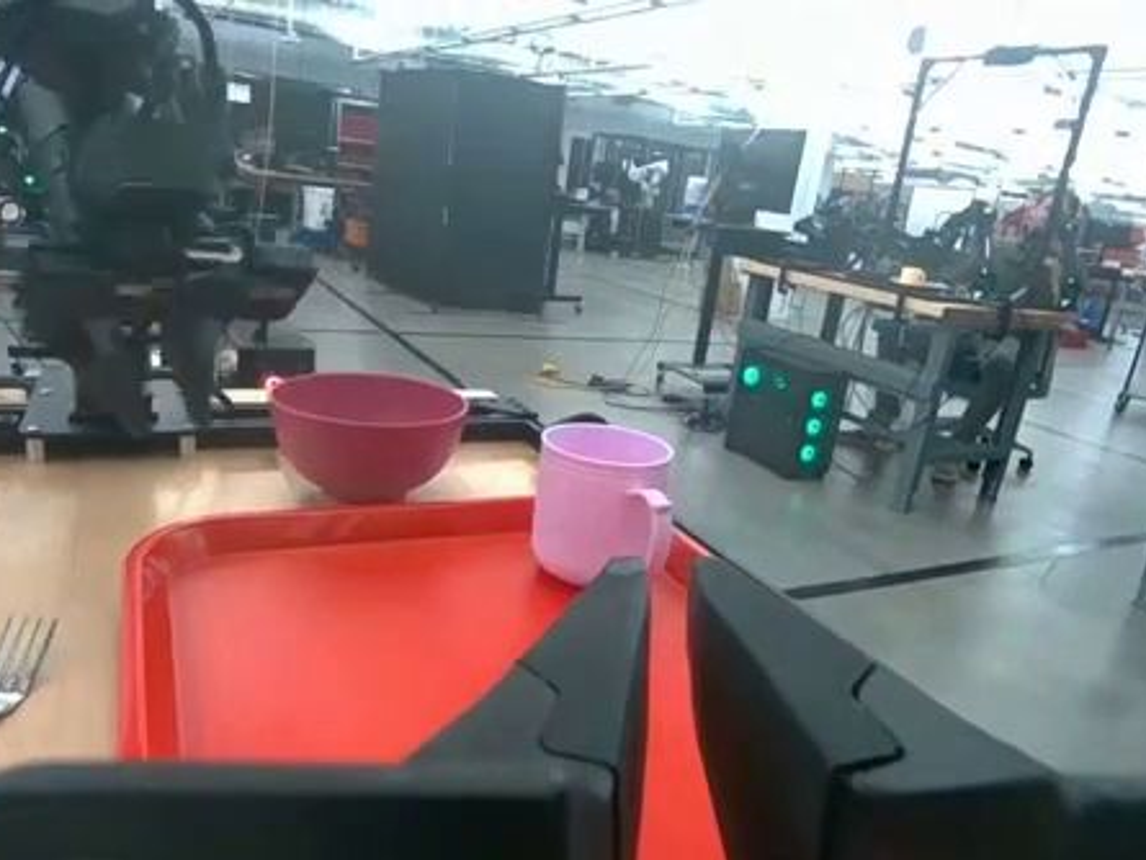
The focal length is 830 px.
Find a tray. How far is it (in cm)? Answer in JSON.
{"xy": [289, 660], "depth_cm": 42.7}
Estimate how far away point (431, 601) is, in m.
0.51
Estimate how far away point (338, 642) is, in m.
0.45
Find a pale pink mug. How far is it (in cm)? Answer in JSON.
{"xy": [588, 459], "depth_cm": 52.7}
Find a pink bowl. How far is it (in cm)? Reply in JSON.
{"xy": [336, 436], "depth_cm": 59.9}
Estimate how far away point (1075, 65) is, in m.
4.04
